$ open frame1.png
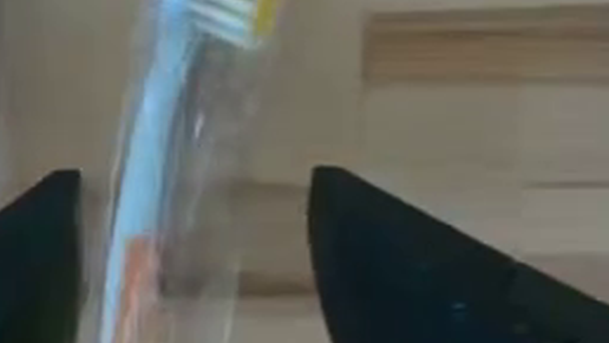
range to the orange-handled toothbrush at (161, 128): 121 mm
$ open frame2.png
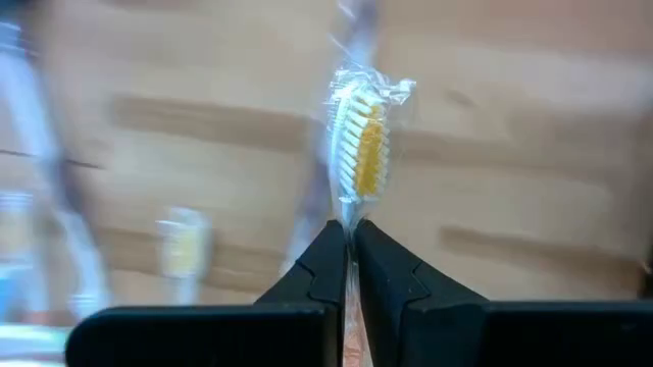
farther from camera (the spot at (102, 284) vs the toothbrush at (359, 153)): the spot at (102, 284)
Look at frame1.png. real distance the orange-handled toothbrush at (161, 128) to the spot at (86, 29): 20 mm
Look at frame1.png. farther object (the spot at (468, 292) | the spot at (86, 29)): the spot at (86, 29)
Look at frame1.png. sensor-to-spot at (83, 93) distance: 119 mm
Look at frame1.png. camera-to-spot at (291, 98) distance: 125 mm
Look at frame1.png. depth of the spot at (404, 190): 135 mm
